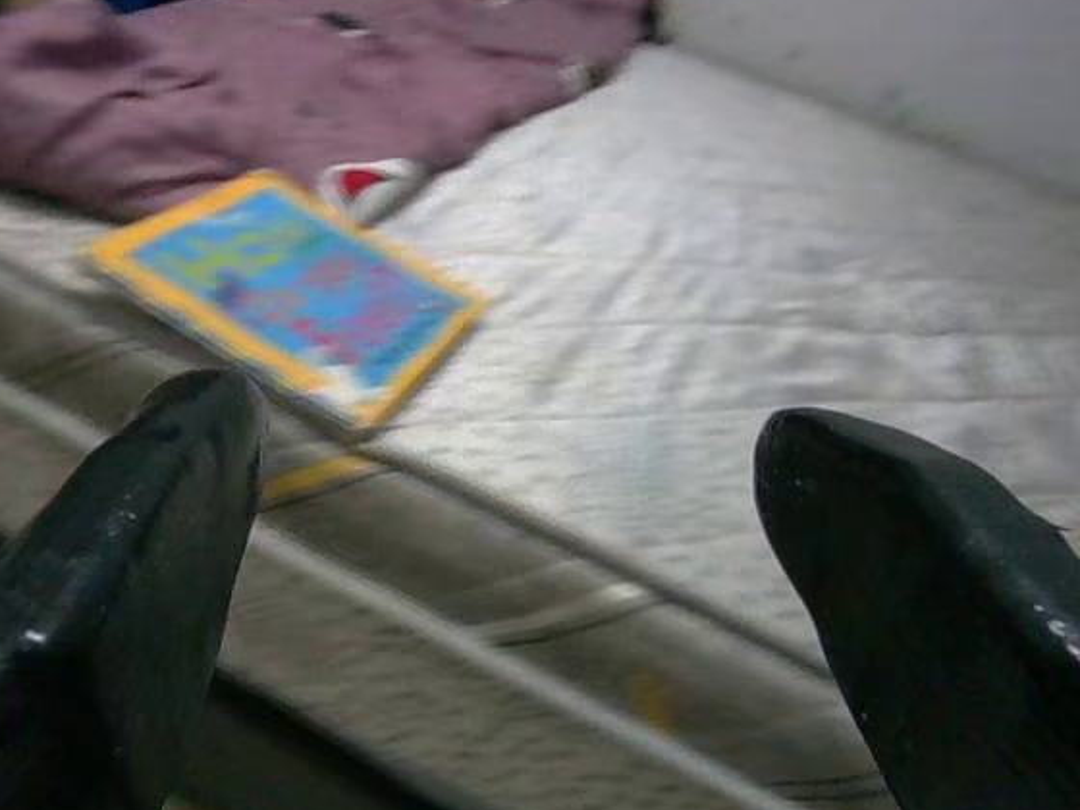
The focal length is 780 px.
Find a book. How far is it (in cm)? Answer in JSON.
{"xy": [336, 317], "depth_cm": 45.5}
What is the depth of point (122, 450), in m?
0.072
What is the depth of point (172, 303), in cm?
41.1
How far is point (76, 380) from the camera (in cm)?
42.2
